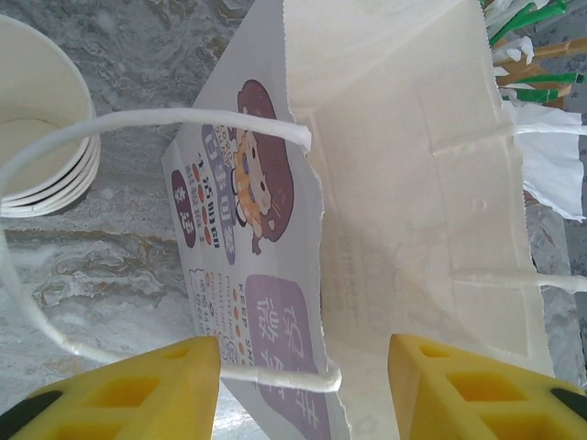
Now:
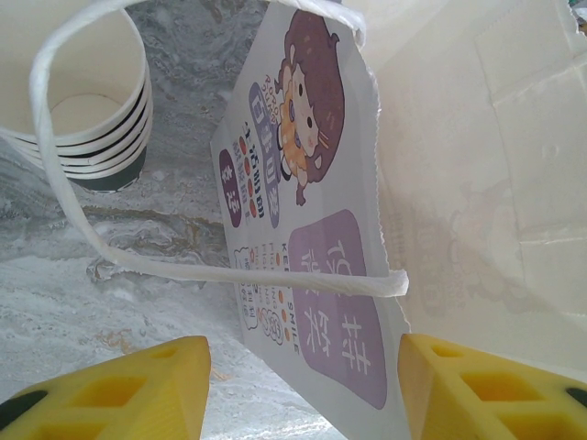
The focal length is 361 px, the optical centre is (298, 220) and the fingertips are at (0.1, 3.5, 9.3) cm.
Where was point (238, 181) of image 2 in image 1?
[192, 205]
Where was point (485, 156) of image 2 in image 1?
[428, 200]
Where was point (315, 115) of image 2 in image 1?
[267, 183]
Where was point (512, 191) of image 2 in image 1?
[447, 234]
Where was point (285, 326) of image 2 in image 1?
[243, 359]
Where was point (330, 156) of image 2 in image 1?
[282, 225]
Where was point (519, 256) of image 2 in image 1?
[452, 292]
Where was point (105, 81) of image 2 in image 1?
[44, 109]
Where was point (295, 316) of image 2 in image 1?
[253, 354]
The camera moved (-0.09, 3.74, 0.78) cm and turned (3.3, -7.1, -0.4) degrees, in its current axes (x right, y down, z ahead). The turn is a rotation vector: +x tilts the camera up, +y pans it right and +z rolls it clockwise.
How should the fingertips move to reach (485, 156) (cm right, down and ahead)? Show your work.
Same point in image 1: (428, 200)
Lens distortion: small
Corrected for the turn = (428, 200) rotated by (-3.3, 7.1, 0.4) degrees = (481, 221)
Parallax in y = 221 - 156 = 65 px
Pixels from centre = 221 - 220 = 1 px
Depth = (focal length * move down - pixels from centre * move ahead) / parallax = (361 * 3.74 - 1 * 0.78) / 65 = (1350.14 - 0.78) / 65 = 1349.36 / 65 = 20.8 cm
Right of the camera = (x - centre x) * depth / focal length = (485 - 298) * 20.8 / 361 = 10.8 cm
Down from the camera = (y - centre y) * depth / focal length = (156 - 220) * 20.8 / 361 = -3.7 cm
From the fingertips = (right, down, depth) - fingertips = (10.8, -3.7, 20.8) - (0.1, 3.5, 9.3) = (10.7, -7.2, 11.5) cm
Between the fingers? no
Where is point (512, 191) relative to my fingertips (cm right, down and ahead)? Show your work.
Same point in image 1: (447, 234)
Lens distortion: small
Corrected for the turn = (447, 234) rotated by (-3.3, 7.1, 0.4) degrees = (503, 258)
Parallax in y = 258 - 191 = 67 px
Pixels from centre = 258 - 220 = 38 px
Depth = (focal length * move down - pixels from centre * move ahead) / parallax = (361 * 3.74 - 38 * 0.78) / 67 = (1350.14 - 29.64) / 67 = 1320.5 / 67 = 19.7 cm
Right of the camera = (x - centre x) * depth / focal length = (512 - 298) * 19.7 / 361 = 11.7 cm
Down from the camera = (y - centre y) * depth / focal length = (191 - 220) * 19.7 / 361 = -1.6 cm
From the fingertips = (right, down, depth) - fingertips = (11.7, -1.6, 19.7) - (0.1, 3.5, 9.3) = (11.6, -5.1, 10.4) cm
Between the fingers? no
